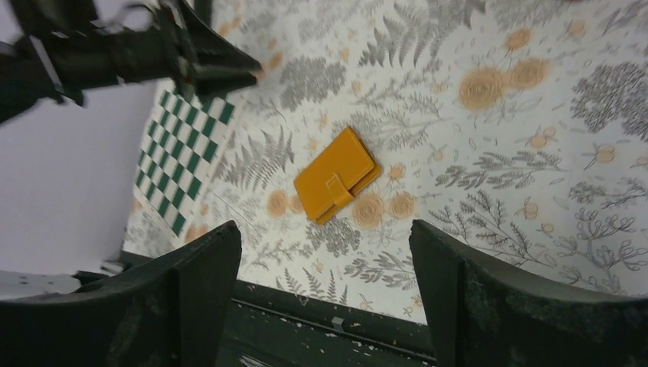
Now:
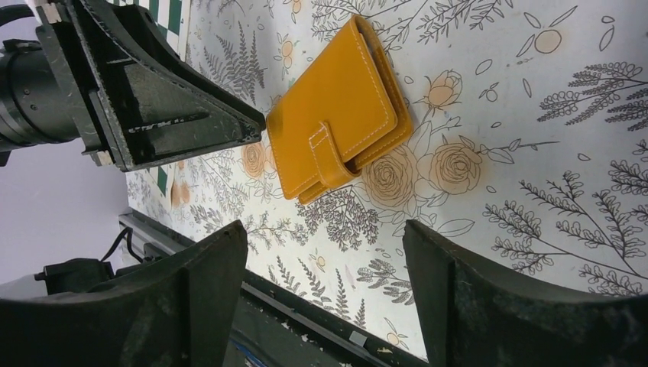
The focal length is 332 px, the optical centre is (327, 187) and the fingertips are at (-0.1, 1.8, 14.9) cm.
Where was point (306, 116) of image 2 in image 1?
[324, 171]
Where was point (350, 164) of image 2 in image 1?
[350, 191]
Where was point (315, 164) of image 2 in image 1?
[330, 194]
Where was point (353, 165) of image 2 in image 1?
[352, 192]
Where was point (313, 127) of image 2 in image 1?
[329, 176]
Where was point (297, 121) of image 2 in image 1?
[318, 175]
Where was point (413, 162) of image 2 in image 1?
[381, 204]
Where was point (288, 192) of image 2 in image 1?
[310, 216]
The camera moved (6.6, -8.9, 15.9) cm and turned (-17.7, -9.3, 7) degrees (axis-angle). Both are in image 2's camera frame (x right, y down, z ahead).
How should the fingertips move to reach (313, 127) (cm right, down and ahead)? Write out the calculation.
In image 1: (329, 176)
Lens distortion: small
Corrected for the turn = (329, 176) rotated by (17.7, 9.3, -7) degrees = (377, 64)
Disparity in x = 377 − 313 = 64 px
Pixels from centre = 377 − 327 = 50 px
Depth = (focal length × move right − pixels from centre × move ahead) / disparity = (332 × 6.6 − 50 × 15.9) / 64 = (2191.2 − 795) / 64 = 1396.2 / 64 = 21.8 cm
Right of the camera = (x − centre x) × depth / focal length = (313 − 327) × 21.8 / 332 = -0.9 cm
Down from the camera = (y − centre y) × depth / focal length = (127 − 187) × 21.8 / 332 = -3.9 cm
From the fingertips = (right, down, depth) − fingertips = (-0.9, -3.9, 21.8) − (-0.1, 1.8, 14.9) = (-0.8, -5.7, 6.9) cm
Would the fingertips close on that exact spot? no
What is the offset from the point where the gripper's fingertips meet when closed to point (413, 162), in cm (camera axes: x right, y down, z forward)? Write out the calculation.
In image 1: (381, 204)
Lens distortion: small
Corrected for the turn = (381, 204) rotated by (17.7, 9.3, -7) degrees = (437, 87)
Disparity in y = 87 − 162 = -75 px
Pixels from centre = 87 − 187 = -100 px
Depth = (focal length × move down − pixels from centre × move ahead) / disparity = (332 × (-8.9) − (-100) × 15.9) / (-75) = (-2954.8 − (-1590)) / (-75) = -1364.8 / (-75) = 18.2 cm
Right of the camera = (x − centre x) × depth / focal length = (413 − 327) × 18.2 / 332 = 4.7 cm
Down from the camera = (y − centre y) × depth / focal length = (162 − 187) × 18.2 / 332 = -1.4 cm
From the fingertips = (right, down, depth) − fingertips = (4.7, -1.4, 18.2) − (-0.1, 1.8, 14.9) = (4.8, -3.2, 3.3) cm
Would the fingertips close on that exact spot? no
